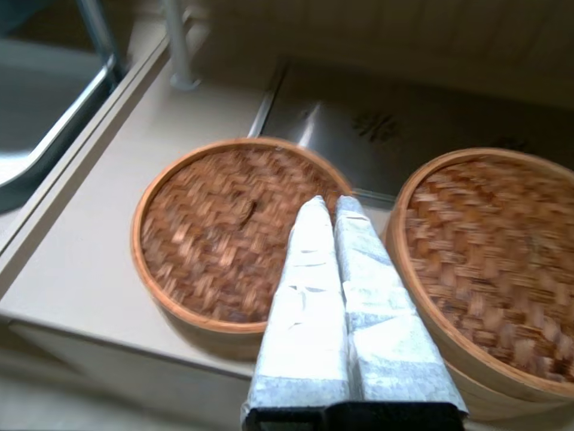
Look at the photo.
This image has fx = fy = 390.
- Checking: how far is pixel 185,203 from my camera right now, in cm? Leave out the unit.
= 49.8
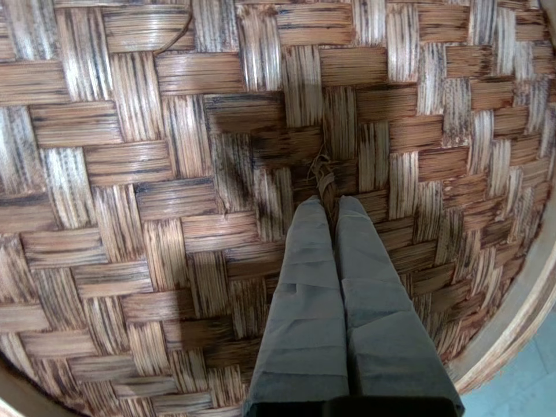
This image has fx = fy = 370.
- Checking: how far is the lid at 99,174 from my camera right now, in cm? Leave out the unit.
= 13.4
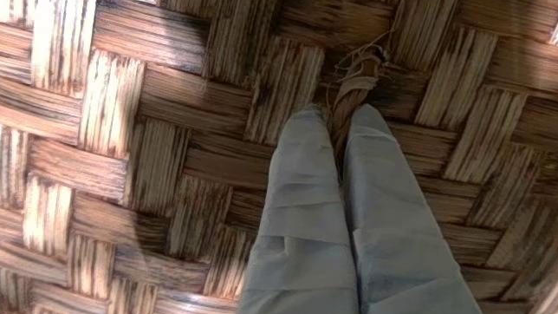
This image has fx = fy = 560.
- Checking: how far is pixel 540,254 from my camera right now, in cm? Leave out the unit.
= 16.7
